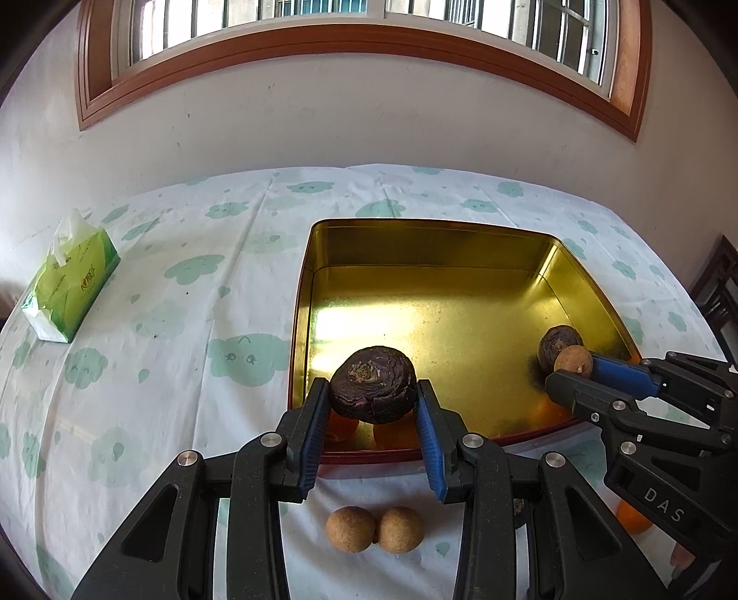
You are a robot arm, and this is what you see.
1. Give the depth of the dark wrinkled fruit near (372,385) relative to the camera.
106mm
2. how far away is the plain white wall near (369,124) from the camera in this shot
485mm
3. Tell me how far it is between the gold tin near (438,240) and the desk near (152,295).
276mm
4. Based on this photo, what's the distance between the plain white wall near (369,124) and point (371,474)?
585mm
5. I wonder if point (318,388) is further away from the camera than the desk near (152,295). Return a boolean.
false
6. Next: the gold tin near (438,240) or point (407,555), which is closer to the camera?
point (407,555)
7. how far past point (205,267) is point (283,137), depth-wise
241mm
